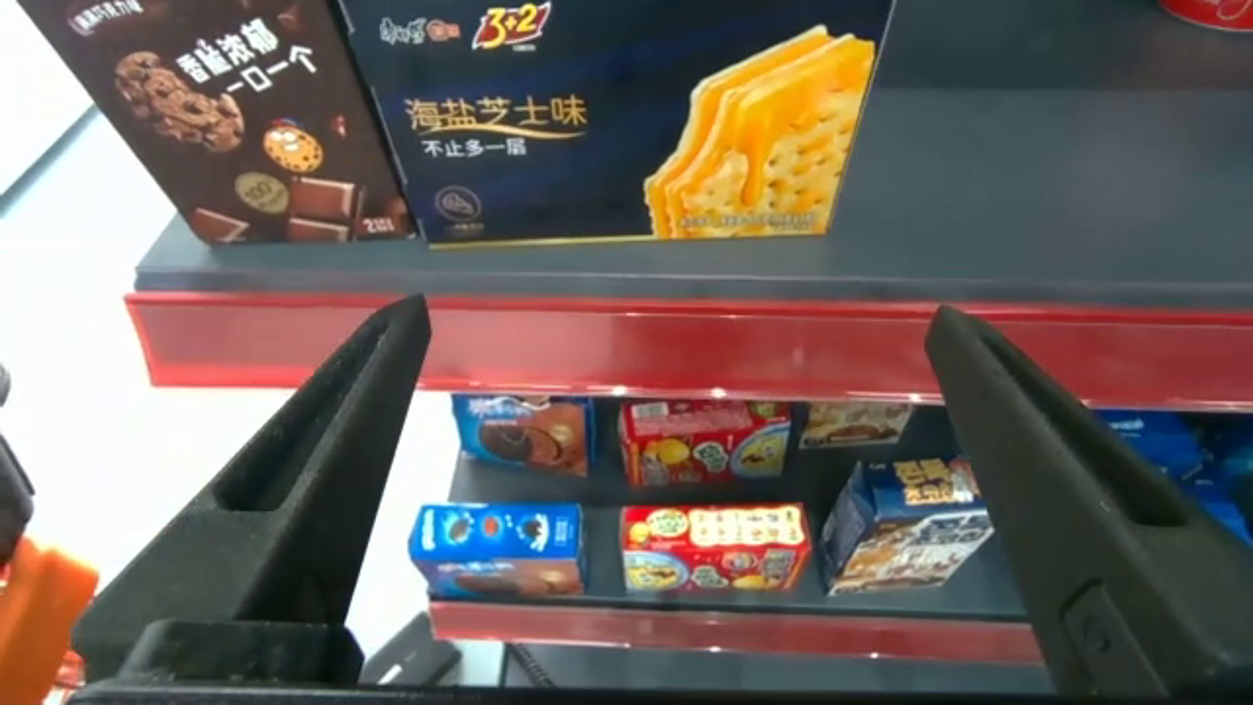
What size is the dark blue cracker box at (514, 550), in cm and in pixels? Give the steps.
Physical size: about 13.3 cm
Edge pixels: (410, 550), (580, 550)
Size in pixels = 580 - 410 = 170 px
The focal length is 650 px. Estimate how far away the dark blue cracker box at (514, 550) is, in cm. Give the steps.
Distance = focal length * physical size / size in pixels = 650 * 13.3 / 170 = 50.9 cm
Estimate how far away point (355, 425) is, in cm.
9.5
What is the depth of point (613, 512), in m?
0.591
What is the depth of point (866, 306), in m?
0.238
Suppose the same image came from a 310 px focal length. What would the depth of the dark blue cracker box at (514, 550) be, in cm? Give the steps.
Distance = focal length * physical size / size in pixels = 310 * 13.3 / 170 = 24.3 cm
